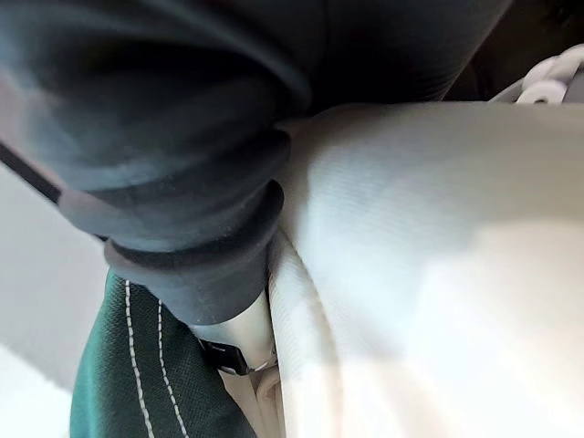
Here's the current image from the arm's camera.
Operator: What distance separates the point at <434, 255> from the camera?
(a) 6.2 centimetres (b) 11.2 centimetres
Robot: (a) 6.2 centimetres
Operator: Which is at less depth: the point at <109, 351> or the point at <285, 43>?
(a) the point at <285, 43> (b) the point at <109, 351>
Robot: (a) the point at <285, 43>
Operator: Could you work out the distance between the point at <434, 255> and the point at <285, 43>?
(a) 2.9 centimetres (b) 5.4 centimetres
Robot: (b) 5.4 centimetres
